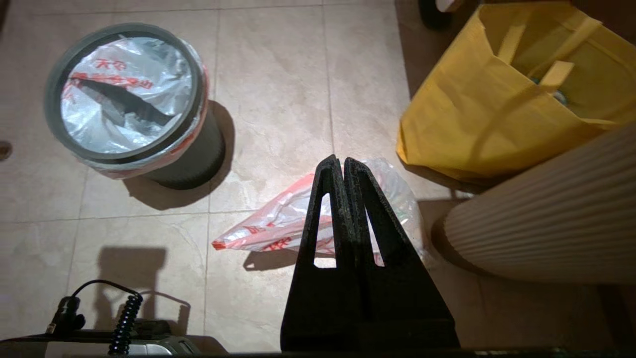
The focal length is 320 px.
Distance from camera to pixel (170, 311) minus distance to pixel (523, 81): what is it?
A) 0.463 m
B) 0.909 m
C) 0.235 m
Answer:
C
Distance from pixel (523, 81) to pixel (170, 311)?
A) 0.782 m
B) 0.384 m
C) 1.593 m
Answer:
A
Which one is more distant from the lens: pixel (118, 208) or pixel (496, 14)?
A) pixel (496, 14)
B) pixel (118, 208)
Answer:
B
